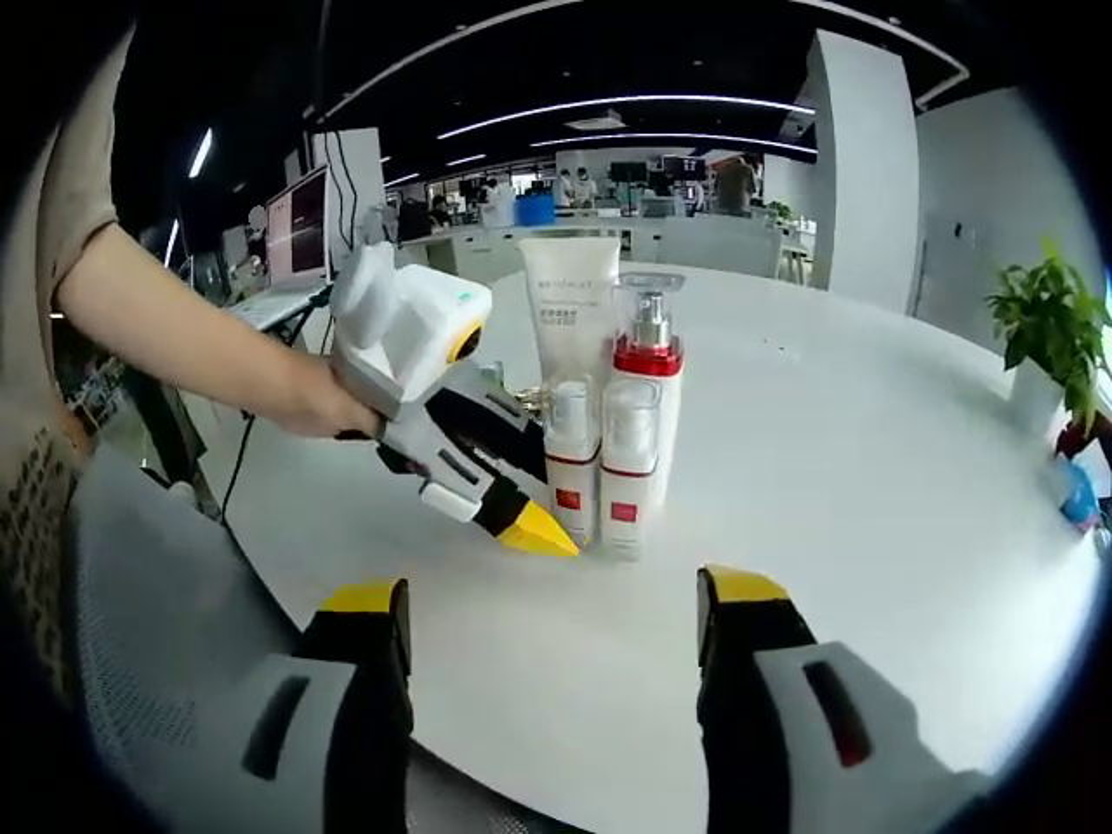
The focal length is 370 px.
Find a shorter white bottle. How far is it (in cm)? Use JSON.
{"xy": [631, 403], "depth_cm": 16.8}
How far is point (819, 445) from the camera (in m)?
0.291
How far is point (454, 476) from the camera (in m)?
0.188
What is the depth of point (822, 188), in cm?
170.6
